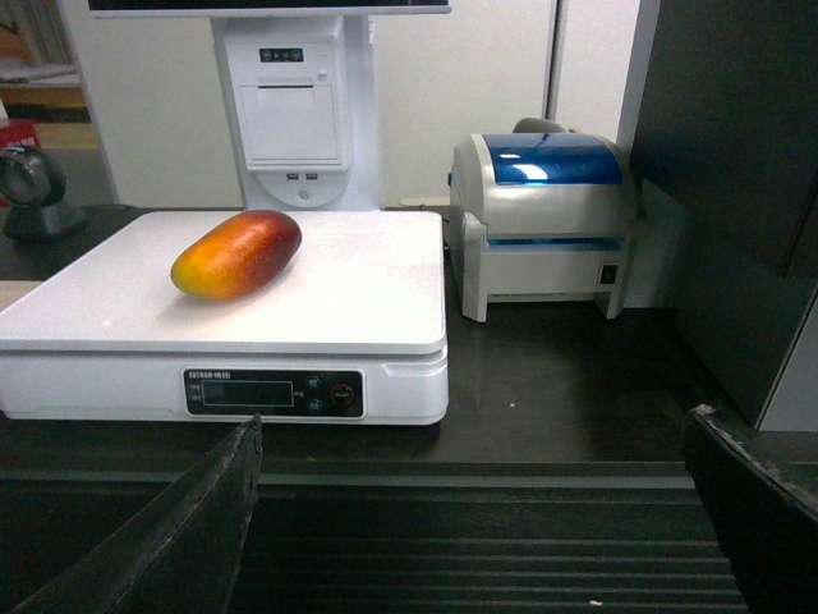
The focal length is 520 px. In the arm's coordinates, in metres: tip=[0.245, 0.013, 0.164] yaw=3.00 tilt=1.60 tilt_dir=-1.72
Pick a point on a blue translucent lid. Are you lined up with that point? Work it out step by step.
Blue translucent lid: at (552, 166)
Going straight down, the gripper lands: below the image
Gap right in the image ≈ 0.113 m
Gap up in the image ≈ 0.432 m
Image right, in the arm's axes = (cos(yaw), sin(yaw)) = (cos(3.00), sin(3.00)) = (-0.990, 0.141)
Image up, in the arm's axes = (-sin(yaw), cos(yaw)) = (-0.141, -0.990)
Move = gap right × image right + gap up × image up = 0.113 × (-0.990, 0.141) + 0.432 × (-0.141, -0.990) = (-0.173, -0.412) m
Goal = tip + move = (0.245, 0.013) + (-0.173, -0.412) = (0.072, -0.399) m
Distance to move = √((-0.173)² + (-0.412)²) = 0.447 m
Lined up (within 0.02 m)? 0.447 ≥ 0.02, so no
